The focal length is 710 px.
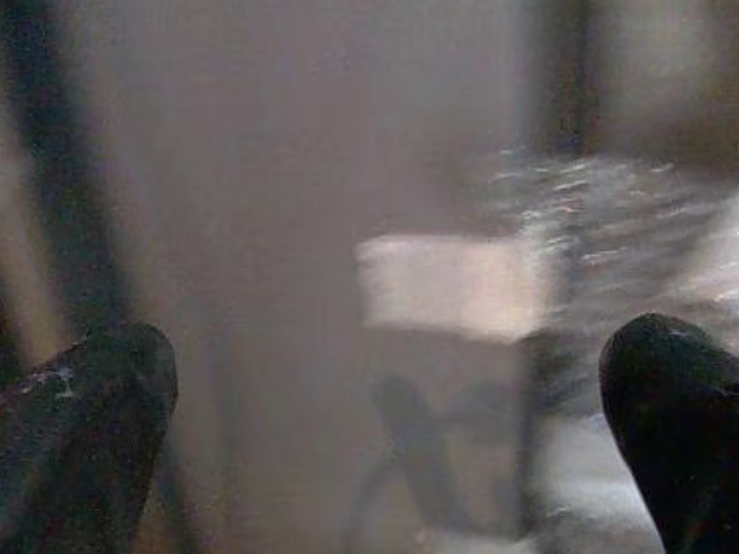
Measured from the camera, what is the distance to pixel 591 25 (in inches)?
7.23

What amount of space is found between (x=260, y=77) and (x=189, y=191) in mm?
58

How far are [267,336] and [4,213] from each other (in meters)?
0.11

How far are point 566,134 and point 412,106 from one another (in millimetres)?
46

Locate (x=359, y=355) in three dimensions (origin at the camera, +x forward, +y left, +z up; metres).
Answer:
(0.273, 0.004, -0.030)

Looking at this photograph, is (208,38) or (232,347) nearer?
(208,38)

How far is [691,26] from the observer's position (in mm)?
173

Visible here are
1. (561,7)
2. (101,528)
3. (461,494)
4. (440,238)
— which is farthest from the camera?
(461,494)

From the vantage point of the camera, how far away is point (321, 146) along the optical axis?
0.23 m

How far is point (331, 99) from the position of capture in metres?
0.23

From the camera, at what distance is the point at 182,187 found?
270mm

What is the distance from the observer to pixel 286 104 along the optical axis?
0.23 m

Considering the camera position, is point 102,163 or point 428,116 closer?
point 428,116

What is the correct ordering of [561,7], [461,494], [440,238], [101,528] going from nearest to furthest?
[101,528] < [561,7] < [440,238] < [461,494]

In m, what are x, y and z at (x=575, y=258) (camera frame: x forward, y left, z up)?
(0.210, -0.060, 0.005)

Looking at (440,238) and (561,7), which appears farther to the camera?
(440,238)

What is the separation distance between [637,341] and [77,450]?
7.0 centimetres

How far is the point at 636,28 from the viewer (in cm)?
17.9

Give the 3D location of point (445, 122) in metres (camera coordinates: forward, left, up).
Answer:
(0.211, -0.022, 0.045)

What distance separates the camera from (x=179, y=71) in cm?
24.5

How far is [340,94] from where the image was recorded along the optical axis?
224 mm

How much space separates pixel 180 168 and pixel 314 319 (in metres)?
0.07

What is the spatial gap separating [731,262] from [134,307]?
239mm
